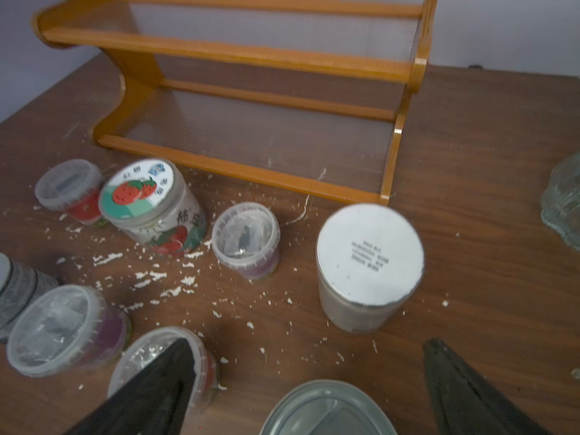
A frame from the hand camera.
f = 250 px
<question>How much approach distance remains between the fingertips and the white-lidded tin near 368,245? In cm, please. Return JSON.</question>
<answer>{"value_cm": 10.7}</answer>
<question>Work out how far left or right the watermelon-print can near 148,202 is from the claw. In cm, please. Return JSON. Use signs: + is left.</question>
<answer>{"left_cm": 16.3}</answer>
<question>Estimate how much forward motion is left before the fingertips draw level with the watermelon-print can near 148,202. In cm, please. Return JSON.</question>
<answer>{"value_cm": 16.7}</answer>
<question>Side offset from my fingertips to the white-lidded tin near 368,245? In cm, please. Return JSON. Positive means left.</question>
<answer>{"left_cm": -5.0}</answer>
